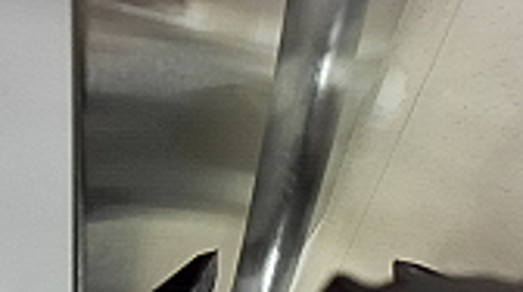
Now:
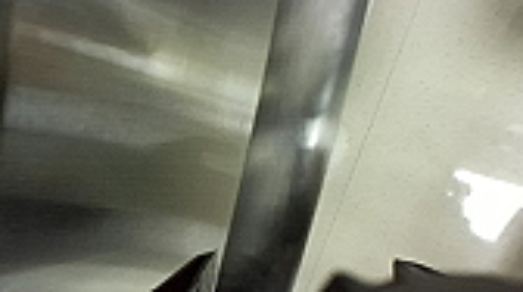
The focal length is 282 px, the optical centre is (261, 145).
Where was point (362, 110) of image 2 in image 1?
[423, 46]
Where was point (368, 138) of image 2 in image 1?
[429, 78]
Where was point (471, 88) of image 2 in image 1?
out of view
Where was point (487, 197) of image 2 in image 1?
out of view
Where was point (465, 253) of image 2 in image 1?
out of view
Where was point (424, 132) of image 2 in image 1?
[500, 66]
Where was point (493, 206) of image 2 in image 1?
out of view
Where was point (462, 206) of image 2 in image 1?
out of view
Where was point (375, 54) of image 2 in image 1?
out of view
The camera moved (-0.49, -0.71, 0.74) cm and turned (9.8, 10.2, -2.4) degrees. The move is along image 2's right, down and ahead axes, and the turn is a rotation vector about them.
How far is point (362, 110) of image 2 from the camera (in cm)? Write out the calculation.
Match in image 1: (423, 46)
Lens distortion: small
With the camera's turn undone = (423, 46) rotated by (-9.8, -10.2, 2.4) degrees = (359, 108)
Shift in x = 359 − 362 = -3 px, too small to triangulate
Depth ≈ 79.8 cm
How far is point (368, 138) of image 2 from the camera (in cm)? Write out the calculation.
Match in image 1: (429, 78)
Lens distortion: small
With the camera's turn undone = (429, 78) rotated by (-9.8, -10.2, 2.4) degrees = (365, 136)
Shift in x = 365 − 368 = -3 px, too small to triangulate
Depth ≈ 80.9 cm
